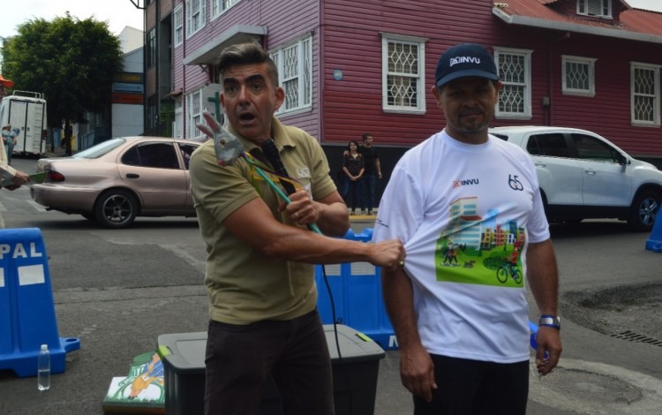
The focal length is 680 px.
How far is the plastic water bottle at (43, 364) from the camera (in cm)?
458.6
